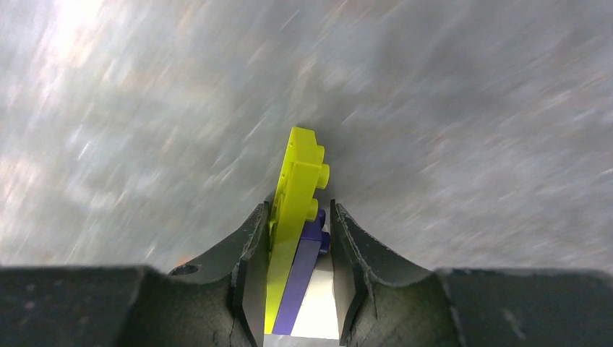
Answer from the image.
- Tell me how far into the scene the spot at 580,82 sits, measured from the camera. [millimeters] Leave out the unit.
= 136
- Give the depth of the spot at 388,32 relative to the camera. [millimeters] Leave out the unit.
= 120
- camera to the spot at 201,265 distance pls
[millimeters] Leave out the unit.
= 77
